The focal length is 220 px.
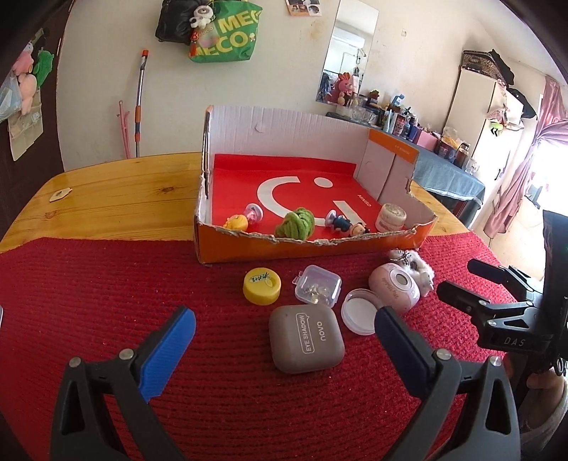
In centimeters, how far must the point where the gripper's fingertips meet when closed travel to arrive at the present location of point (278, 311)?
2.0

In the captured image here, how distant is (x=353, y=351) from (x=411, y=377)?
0.279 feet

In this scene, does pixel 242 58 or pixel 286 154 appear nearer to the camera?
pixel 286 154

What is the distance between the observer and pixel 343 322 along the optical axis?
0.526 ft

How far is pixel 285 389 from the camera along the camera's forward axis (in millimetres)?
116

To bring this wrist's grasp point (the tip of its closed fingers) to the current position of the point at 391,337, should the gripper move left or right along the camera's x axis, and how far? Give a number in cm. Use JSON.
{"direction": "right", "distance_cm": 4.8}

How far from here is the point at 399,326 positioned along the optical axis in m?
0.081

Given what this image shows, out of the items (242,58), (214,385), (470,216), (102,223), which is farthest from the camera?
(470,216)

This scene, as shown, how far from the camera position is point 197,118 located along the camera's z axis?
1.021 metres

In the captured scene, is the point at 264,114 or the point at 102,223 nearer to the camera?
the point at 102,223

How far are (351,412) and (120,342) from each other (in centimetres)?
16.7

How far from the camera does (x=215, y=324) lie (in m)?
0.143

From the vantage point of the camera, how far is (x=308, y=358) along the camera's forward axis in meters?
0.120

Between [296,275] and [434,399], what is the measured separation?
0.514 feet

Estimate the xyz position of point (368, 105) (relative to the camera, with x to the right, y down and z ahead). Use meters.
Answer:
(0.563, -0.911, 1.172)

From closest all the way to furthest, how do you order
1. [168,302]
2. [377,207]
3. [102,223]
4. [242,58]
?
[168,302] → [102,223] → [377,207] → [242,58]

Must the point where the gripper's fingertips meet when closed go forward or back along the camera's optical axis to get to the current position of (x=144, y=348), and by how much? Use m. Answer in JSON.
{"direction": "back", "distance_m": 0.066}

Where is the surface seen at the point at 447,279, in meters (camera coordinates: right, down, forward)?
(0.215, 0.050, 0.226)

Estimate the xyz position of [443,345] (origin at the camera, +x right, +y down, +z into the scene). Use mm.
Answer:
(153, 100, 150)

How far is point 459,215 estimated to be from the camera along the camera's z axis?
137.0 cm

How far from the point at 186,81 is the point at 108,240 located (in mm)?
1145

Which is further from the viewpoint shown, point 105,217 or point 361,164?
point 361,164

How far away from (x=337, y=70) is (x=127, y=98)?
49.43 inches

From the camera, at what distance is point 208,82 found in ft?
2.952

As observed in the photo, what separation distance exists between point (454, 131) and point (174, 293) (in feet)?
7.054

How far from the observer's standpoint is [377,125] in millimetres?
1221

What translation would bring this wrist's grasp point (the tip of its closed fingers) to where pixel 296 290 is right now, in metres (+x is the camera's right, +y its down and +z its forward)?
(0.010, 0.004, 0.039)
